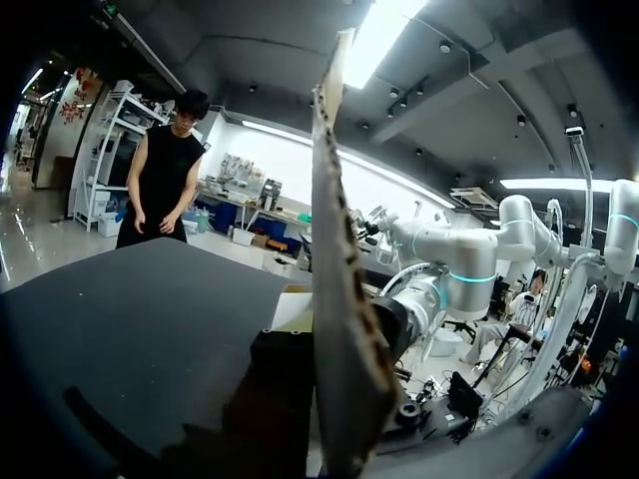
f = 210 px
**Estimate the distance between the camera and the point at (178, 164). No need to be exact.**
about 1.0 m

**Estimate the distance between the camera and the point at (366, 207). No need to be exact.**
about 5.1 m

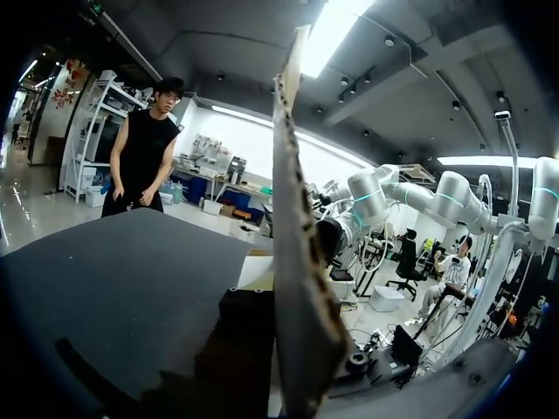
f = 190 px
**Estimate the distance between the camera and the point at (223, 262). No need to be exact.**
about 0.5 m

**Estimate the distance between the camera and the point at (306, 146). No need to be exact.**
about 4.9 m

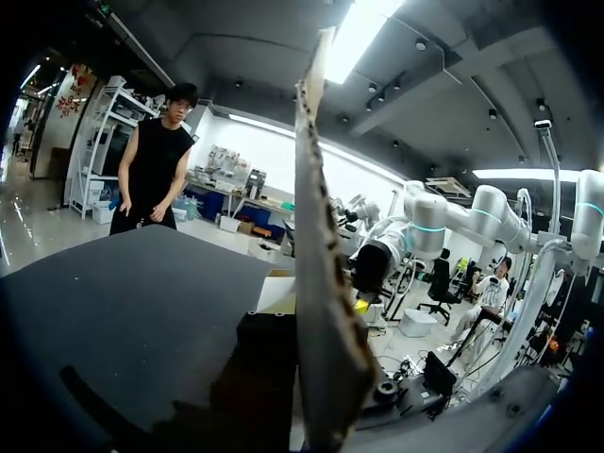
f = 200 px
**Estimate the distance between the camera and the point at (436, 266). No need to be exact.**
about 2.5 m

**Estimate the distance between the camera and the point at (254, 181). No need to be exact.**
about 4.2 m

